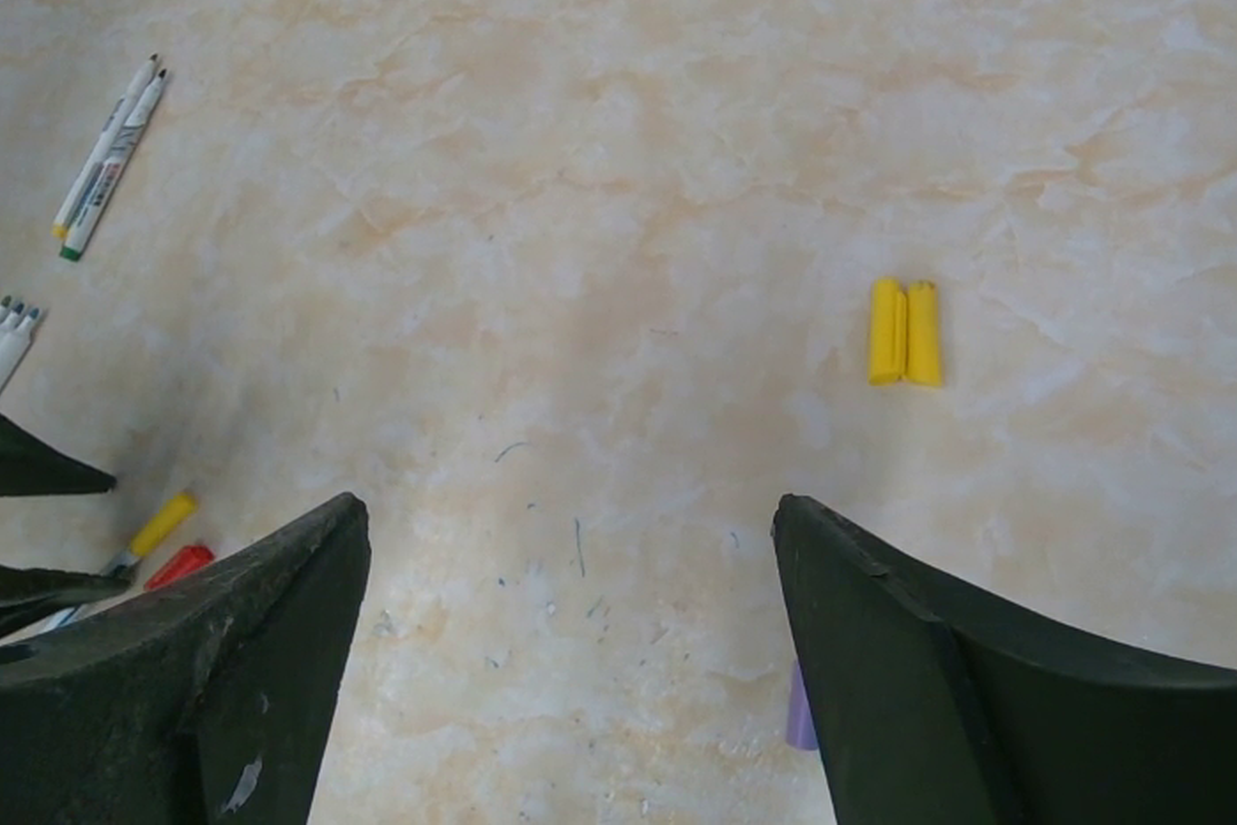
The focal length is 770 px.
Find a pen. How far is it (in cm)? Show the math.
Location: (131, 130)
Edges: (67, 257), (158, 75)
Span in the image = sqrt((158 - 67)^2 + (257 - 75)^2) = 203 px
True span ≈ 12.8 cm
Distance from the camera = focal length * true span / span in the image = 770 * 12.8 / 203 = 48.6 cm
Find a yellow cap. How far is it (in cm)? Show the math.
Location: (924, 347)
Edges: (924, 282), (924, 385)
Span in the image = 385 - 282 = 103 px
True span ≈ 4.1 cm
Distance from the camera = focal length * true span / span in the image = 770 * 4.1 / 103 = 30.7 cm
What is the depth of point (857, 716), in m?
0.107
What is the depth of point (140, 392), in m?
0.431
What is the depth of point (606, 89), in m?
0.377
